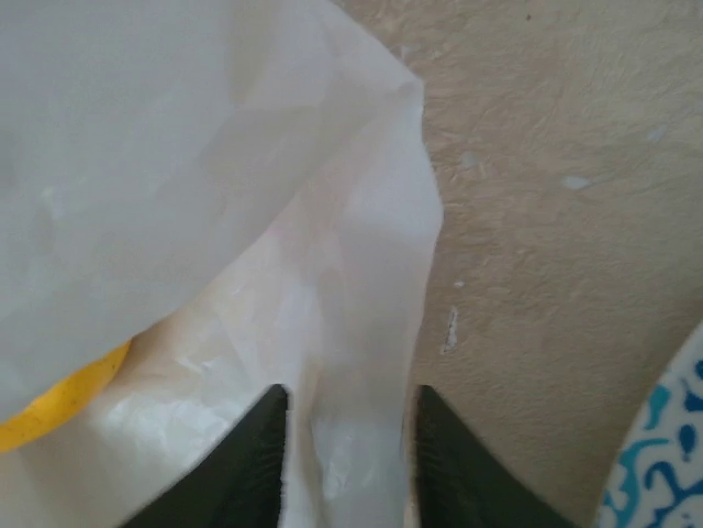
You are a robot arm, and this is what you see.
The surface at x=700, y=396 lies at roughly 3 inches from the camera.
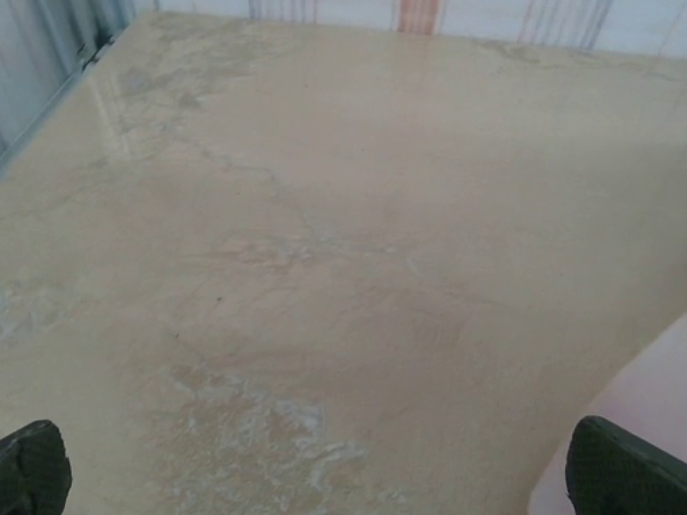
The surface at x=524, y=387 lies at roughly 10 inches from the camera.
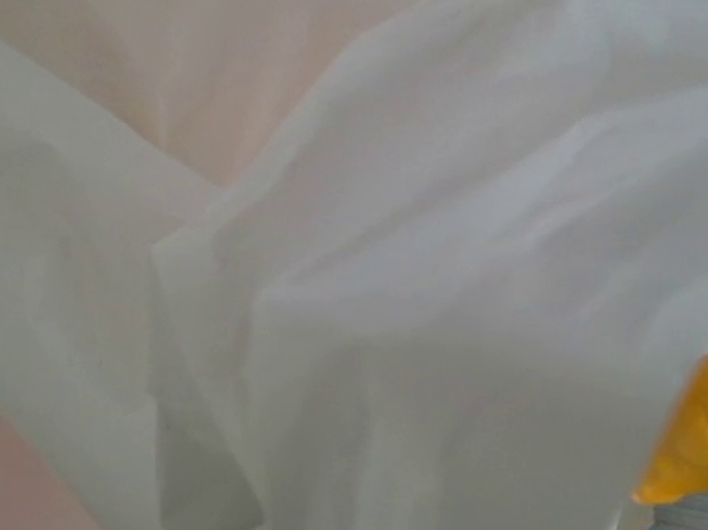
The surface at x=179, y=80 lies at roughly 11 inches from the camera.
